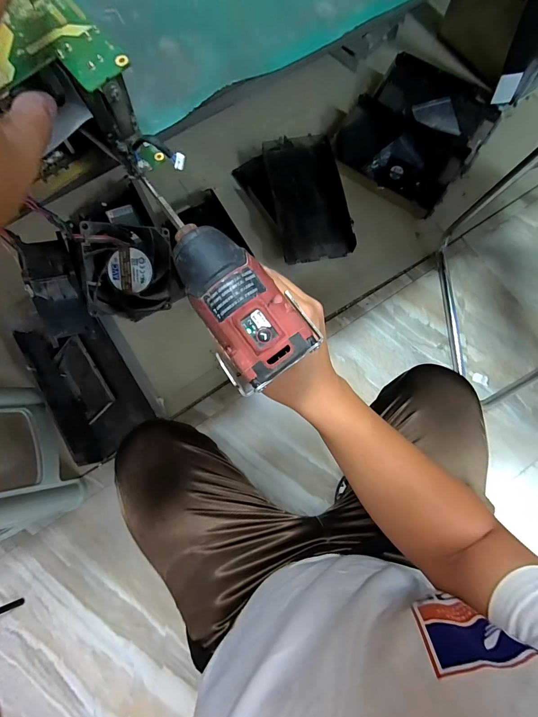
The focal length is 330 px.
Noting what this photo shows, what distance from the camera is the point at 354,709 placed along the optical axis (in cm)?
21.0

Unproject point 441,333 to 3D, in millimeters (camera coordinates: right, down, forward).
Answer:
(510, -75, 969)

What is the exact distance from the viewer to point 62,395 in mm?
908

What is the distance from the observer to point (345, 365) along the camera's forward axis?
38.15 inches

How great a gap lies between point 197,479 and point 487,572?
404 mm

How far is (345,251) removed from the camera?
97.5cm

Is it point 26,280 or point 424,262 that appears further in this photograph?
point 424,262

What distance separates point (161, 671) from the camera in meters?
0.815

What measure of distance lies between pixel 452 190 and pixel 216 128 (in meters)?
0.779

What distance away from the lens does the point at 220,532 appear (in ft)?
1.613

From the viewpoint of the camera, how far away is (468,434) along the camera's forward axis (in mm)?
515

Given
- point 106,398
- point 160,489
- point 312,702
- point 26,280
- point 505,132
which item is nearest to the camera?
point 312,702

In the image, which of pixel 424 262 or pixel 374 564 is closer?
pixel 374 564

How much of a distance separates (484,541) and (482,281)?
933mm

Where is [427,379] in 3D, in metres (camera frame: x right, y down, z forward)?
(0.276, 0.037, 0.571)

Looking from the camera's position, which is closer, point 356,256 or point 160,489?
point 160,489

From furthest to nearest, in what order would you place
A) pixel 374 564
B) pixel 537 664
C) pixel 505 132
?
pixel 505 132 > pixel 374 564 > pixel 537 664

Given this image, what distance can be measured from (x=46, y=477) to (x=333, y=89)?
1.523m

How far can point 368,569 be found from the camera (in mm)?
395

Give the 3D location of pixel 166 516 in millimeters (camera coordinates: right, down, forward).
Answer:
(-156, 241, 502)

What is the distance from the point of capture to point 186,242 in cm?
21.5

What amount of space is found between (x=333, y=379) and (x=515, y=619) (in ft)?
0.699

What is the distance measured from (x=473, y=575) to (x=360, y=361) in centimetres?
71.7
